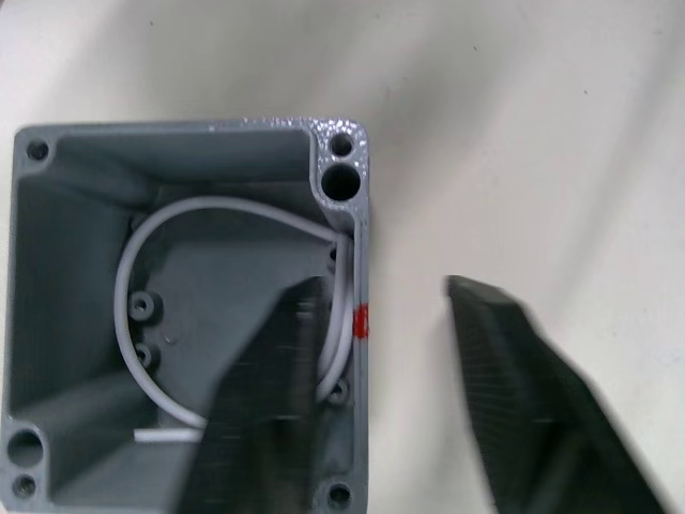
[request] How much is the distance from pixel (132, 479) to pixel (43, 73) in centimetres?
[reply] 12.5 centimetres
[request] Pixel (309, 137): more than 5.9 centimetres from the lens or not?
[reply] Yes
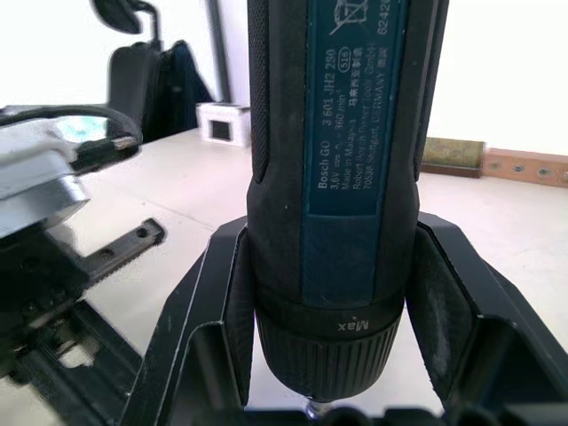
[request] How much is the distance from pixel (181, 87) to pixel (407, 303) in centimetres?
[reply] 90.0 centimetres
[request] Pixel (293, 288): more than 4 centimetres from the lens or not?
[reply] Yes
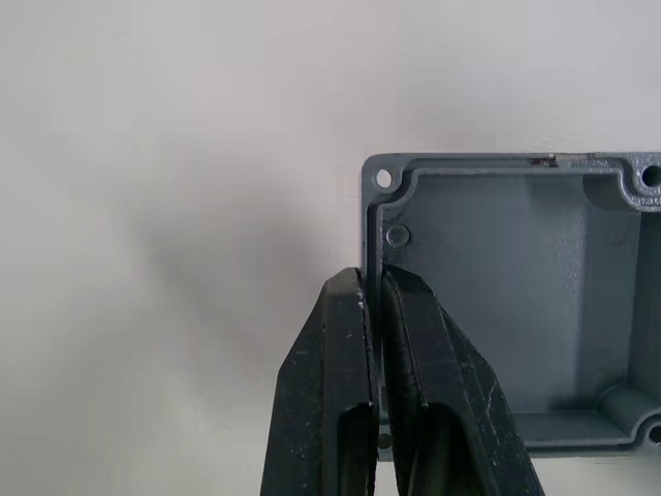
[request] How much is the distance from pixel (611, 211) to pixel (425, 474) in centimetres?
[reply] 7.5 centimetres
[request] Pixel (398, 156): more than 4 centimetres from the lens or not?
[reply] Yes
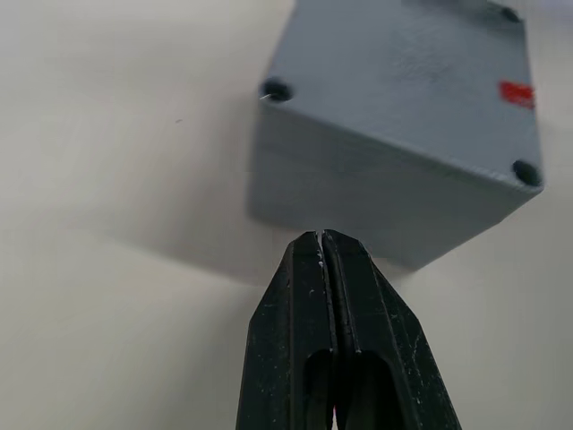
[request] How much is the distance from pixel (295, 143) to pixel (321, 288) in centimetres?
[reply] 3.9 centimetres
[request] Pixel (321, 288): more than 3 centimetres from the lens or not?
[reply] Yes
